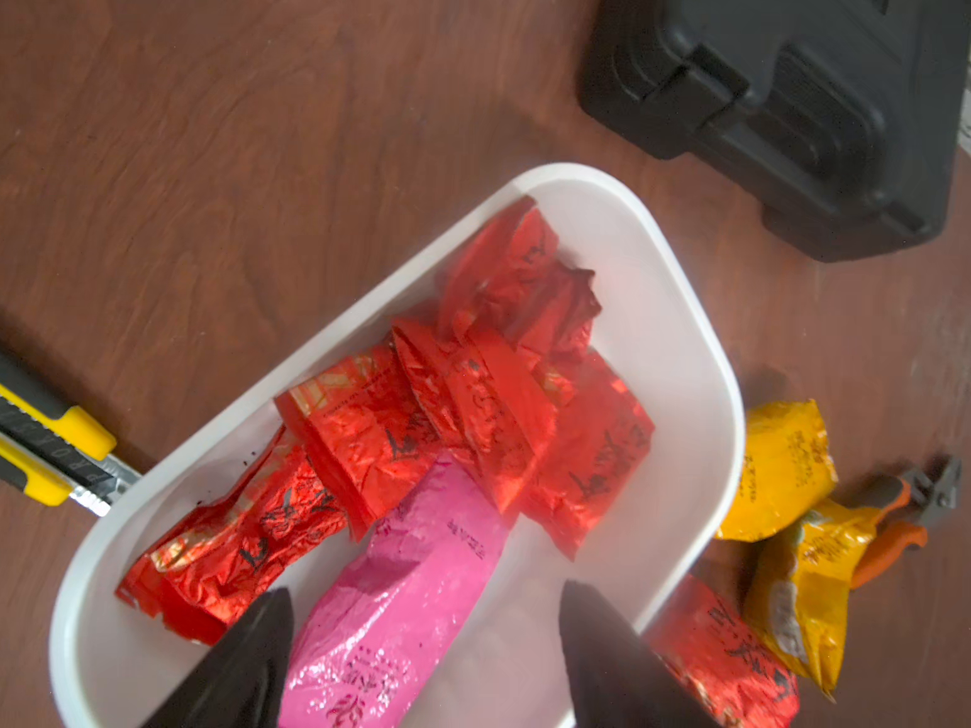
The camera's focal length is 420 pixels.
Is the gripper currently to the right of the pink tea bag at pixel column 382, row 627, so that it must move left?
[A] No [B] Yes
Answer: [B]
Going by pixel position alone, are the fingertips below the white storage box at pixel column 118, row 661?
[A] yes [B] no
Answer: [B]
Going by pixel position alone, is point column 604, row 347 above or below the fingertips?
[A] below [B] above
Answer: [B]
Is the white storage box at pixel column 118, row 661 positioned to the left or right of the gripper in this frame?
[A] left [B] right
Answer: [A]
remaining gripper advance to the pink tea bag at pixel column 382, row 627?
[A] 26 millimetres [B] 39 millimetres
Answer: [B]
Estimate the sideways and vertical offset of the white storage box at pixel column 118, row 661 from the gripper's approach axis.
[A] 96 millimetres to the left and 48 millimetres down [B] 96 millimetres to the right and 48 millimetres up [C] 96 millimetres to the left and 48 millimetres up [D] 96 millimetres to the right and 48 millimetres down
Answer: [A]
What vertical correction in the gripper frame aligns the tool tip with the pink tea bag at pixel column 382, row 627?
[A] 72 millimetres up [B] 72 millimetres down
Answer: [B]
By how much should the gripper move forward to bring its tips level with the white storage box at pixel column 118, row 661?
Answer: 14 millimetres
